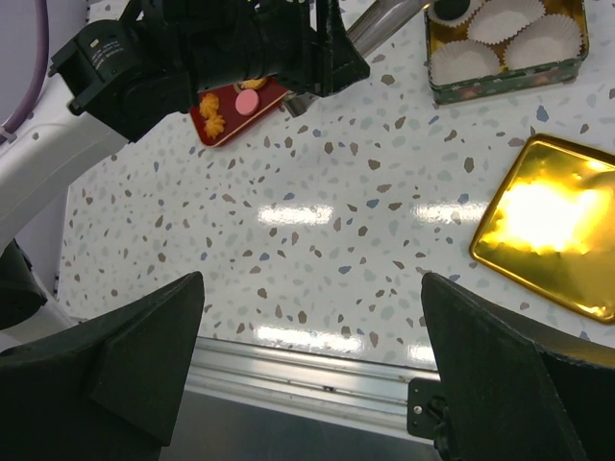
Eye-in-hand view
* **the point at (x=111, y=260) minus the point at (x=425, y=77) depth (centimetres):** 21
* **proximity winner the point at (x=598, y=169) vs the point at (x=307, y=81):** point at (x=307, y=81)
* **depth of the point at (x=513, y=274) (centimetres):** 45
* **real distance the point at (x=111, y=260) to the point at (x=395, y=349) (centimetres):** 57
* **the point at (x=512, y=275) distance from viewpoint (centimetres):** 45
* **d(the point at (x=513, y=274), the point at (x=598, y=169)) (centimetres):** 15
